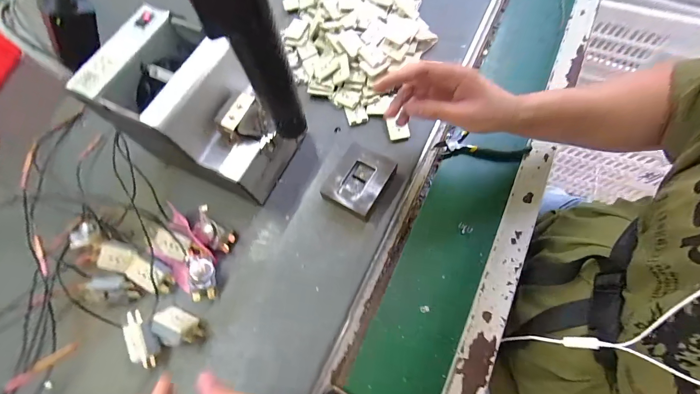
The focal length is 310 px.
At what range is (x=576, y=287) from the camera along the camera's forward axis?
34.6cm

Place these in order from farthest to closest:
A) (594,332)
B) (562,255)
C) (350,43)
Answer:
1. (350,43)
2. (562,255)
3. (594,332)

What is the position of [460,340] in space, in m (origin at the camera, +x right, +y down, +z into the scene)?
(0.127, 0.165, 0.358)

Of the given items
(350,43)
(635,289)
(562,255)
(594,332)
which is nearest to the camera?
(635,289)

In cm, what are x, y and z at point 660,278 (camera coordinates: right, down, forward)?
(26.0, 6.9, 26.2)

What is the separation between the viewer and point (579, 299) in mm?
339

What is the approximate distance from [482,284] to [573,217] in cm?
16.7

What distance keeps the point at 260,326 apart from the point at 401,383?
170 mm

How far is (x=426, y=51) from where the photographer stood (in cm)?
47.9

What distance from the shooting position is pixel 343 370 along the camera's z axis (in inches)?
13.94

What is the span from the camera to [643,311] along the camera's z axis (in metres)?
0.256

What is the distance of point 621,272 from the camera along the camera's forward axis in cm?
31.2

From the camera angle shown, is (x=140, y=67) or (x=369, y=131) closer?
(x=140, y=67)

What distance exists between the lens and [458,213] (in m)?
0.419

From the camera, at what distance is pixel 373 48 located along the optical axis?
43.6 cm

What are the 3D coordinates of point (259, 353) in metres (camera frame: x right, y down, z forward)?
(-0.096, 0.166, 0.332)

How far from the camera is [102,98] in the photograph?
11.91 inches

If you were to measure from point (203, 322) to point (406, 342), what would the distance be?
234 millimetres

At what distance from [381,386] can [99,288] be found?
33.5 cm

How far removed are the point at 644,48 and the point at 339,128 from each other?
85.1 centimetres

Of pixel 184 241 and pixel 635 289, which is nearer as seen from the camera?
pixel 635 289

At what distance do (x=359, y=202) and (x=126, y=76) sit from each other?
0.914 ft

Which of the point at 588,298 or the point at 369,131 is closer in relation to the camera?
the point at 588,298
